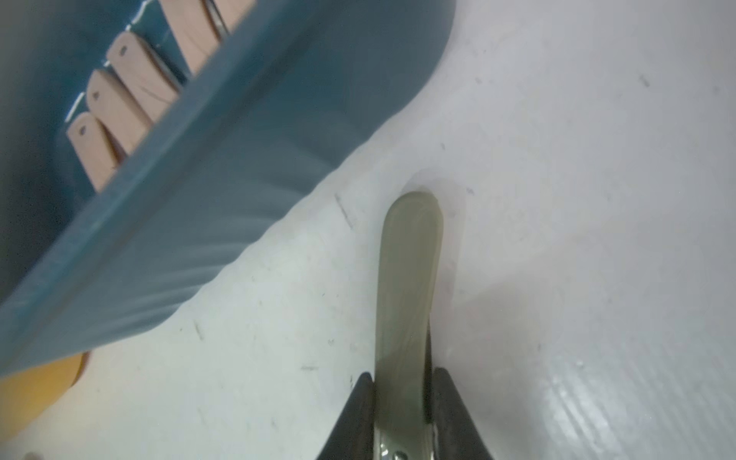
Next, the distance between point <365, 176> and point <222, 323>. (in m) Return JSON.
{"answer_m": 0.099}
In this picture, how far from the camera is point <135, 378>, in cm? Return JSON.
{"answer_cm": 14.4}
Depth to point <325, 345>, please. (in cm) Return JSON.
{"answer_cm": 10.8}
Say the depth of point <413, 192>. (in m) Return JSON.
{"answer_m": 0.088}
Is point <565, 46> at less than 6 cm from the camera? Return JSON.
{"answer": false}
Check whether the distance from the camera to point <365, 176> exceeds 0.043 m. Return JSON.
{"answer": true}
